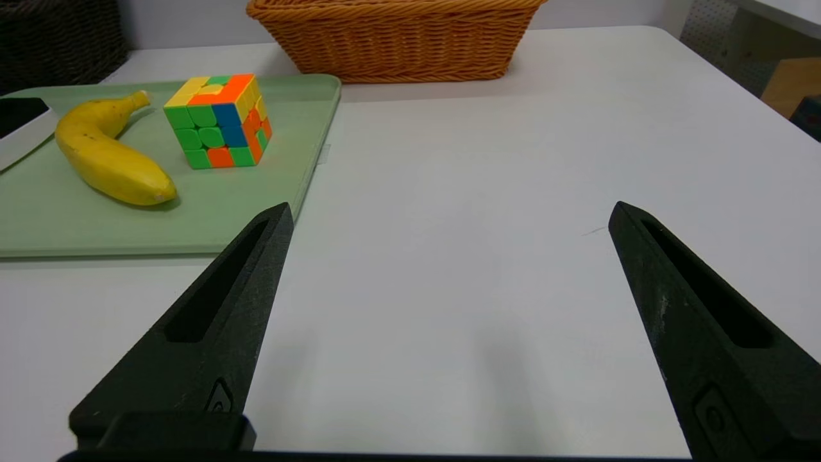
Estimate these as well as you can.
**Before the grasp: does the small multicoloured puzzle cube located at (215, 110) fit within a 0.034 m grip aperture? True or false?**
False.

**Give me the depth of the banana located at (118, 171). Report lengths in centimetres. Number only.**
28.7

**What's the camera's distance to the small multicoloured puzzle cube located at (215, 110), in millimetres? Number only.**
303

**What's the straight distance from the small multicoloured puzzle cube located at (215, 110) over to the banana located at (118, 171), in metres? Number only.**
0.078

